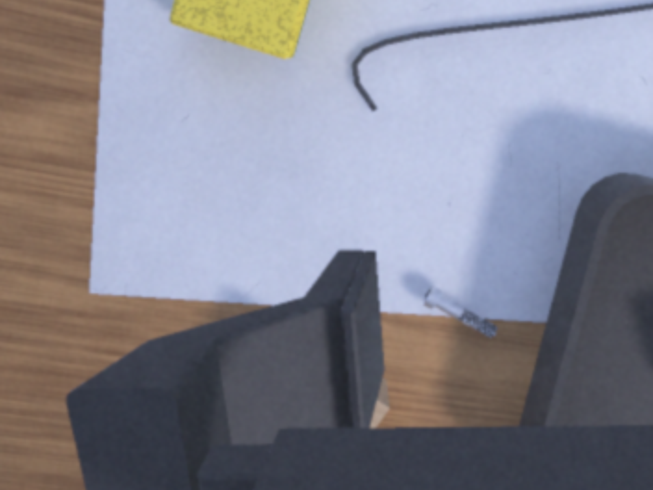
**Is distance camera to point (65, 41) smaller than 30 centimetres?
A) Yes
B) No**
B

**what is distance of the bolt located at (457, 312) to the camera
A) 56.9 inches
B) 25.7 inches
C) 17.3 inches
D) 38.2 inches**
C

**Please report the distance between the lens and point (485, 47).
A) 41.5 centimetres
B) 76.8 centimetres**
A

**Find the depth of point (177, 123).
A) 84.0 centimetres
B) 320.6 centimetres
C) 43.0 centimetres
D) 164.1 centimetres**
C

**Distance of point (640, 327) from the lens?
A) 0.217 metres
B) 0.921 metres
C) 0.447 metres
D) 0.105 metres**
C

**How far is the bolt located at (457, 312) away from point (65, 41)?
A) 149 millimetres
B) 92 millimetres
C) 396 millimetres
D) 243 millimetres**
D

